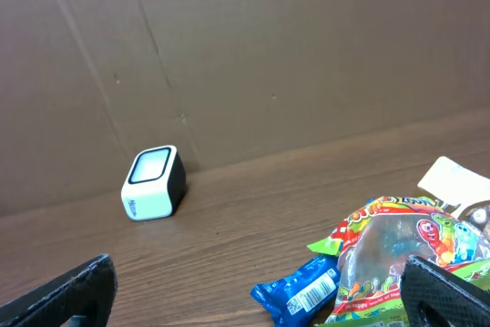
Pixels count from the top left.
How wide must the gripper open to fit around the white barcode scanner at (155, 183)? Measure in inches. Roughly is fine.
4
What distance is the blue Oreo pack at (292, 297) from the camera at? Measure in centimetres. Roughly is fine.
26
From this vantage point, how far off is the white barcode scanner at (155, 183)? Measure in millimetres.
499
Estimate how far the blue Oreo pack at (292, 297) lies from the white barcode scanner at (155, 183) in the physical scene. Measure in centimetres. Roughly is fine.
33
